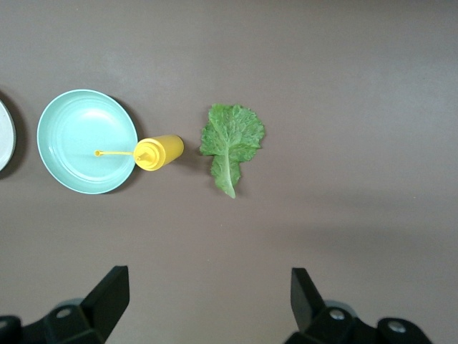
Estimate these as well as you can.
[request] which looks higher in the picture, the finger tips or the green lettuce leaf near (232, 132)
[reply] The green lettuce leaf near (232, 132).
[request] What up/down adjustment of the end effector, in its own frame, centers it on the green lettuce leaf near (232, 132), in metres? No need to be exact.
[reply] Up 0.09m.
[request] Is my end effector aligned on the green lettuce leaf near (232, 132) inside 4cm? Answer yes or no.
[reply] No.
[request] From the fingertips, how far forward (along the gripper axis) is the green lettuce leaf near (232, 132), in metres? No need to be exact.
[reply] Roughly 0.36m.
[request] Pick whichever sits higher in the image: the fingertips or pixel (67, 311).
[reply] The fingertips.
